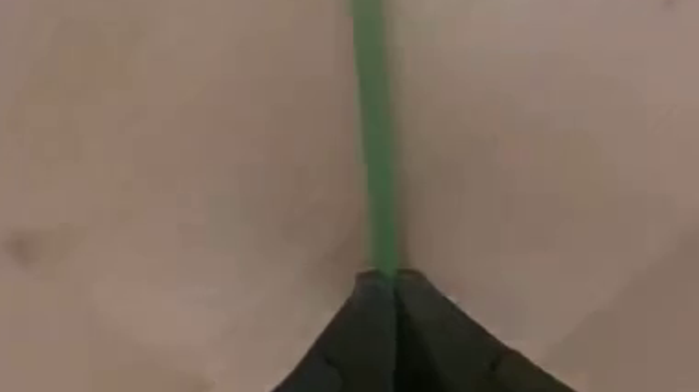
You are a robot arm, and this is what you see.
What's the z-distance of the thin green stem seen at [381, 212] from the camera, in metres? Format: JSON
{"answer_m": 0.103}
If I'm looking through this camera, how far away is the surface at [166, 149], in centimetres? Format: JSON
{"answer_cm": 9.8}
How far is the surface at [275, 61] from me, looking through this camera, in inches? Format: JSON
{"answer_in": 3.7}
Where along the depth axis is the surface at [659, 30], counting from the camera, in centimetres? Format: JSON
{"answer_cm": 9.6}
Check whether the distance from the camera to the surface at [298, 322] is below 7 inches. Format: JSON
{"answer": true}
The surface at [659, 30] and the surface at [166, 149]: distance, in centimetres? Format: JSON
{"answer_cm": 8.1}
